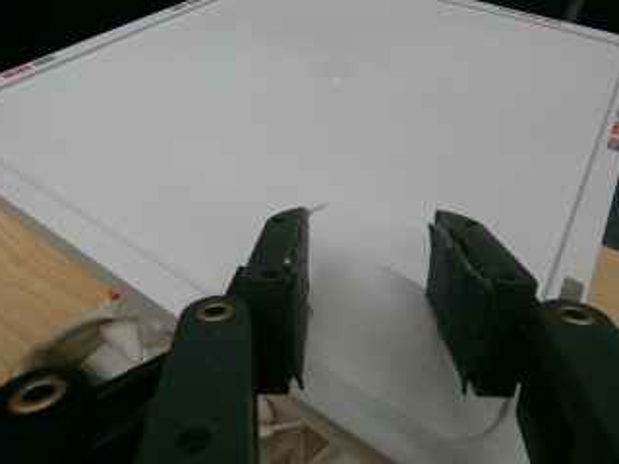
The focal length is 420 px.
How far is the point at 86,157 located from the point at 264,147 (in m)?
0.064

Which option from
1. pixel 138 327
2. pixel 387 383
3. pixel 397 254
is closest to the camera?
pixel 387 383

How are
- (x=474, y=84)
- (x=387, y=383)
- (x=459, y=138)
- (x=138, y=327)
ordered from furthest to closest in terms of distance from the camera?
1. (x=138, y=327)
2. (x=474, y=84)
3. (x=459, y=138)
4. (x=387, y=383)

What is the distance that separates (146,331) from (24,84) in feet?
0.531

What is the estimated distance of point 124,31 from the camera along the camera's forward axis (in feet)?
0.765

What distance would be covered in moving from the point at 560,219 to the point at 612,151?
4.7 centimetres

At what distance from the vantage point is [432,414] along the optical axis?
8.1cm

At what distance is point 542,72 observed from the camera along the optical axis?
0.197 meters

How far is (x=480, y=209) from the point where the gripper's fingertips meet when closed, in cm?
4.7

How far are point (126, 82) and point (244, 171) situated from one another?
87 mm

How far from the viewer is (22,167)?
0.153m

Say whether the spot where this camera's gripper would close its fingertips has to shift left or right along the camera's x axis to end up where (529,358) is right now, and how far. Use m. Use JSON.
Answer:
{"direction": "right", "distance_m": 0.019}

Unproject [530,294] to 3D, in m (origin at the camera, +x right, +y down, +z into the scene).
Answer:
(0.035, 0.010, 0.064)

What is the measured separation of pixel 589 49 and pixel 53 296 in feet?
1.254

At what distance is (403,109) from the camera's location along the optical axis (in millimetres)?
179

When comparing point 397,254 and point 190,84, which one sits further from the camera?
point 190,84

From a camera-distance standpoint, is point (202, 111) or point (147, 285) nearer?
point (147, 285)

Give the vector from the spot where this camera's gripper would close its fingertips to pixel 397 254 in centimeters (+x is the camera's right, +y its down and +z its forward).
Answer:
(0.9, 0.0, 0.7)

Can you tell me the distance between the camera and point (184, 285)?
113mm

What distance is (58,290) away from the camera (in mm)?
322

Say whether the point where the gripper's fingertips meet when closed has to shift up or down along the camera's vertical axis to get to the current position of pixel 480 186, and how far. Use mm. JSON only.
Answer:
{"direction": "up", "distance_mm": 22}

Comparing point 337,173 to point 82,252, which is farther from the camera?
point 337,173

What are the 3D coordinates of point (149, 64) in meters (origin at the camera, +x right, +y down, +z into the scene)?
(-0.077, -0.081, 0.207)

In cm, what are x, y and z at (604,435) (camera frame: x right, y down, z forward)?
(3.2, 2.2, 4.3)

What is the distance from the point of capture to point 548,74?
0.643 feet

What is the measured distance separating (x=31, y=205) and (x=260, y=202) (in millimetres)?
70

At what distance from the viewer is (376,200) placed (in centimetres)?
14.2
